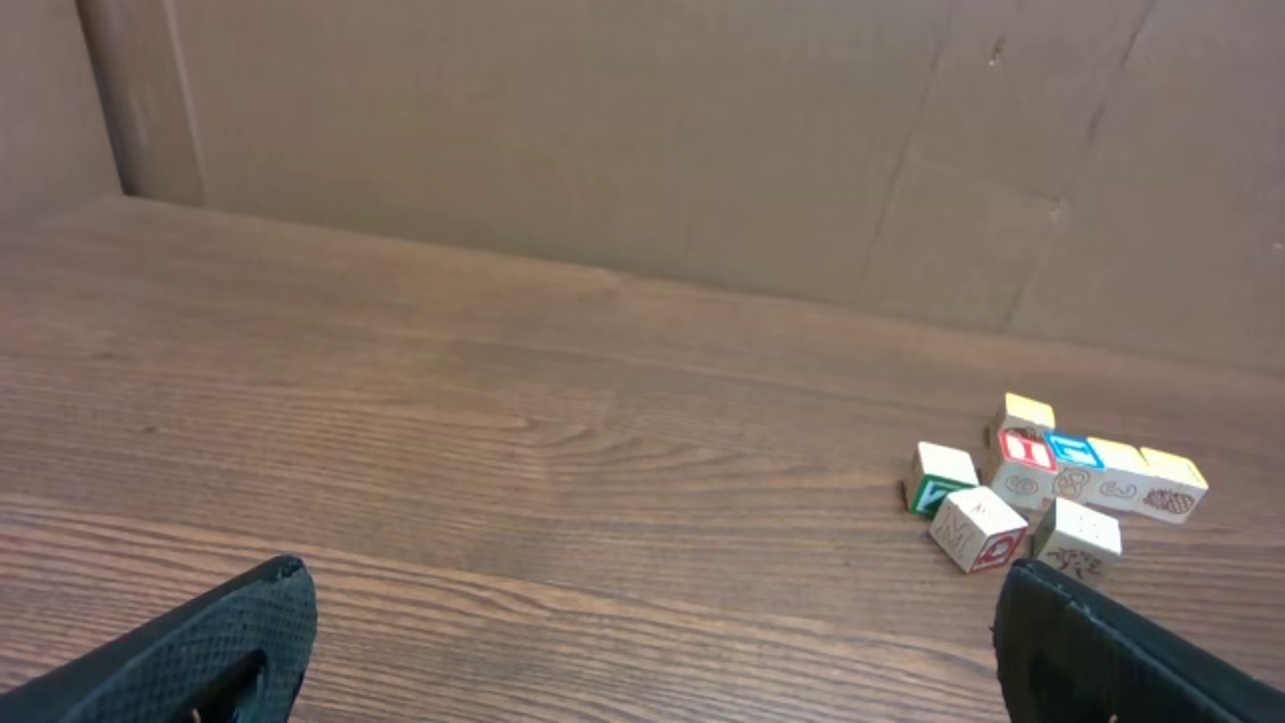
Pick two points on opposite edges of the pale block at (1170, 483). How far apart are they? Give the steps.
Physical size ≈ 4.0 cm
Edge pixels: (1162, 519), (1177, 457)
Size in the image = √((1177 − 1162)² + (519 − 457)²) = 64 px
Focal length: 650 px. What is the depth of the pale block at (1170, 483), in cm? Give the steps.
Distance from the camera = focal length × physical size / size in the image = 650 × 4.0 / 64 = 40.6 cm
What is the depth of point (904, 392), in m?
0.49
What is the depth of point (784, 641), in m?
0.29
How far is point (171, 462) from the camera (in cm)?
33.4
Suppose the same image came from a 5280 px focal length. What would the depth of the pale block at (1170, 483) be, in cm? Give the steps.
Distance from the camera = focal length × physical size / size in the image = 5280 × 4.0 / 64 = 330.0 cm
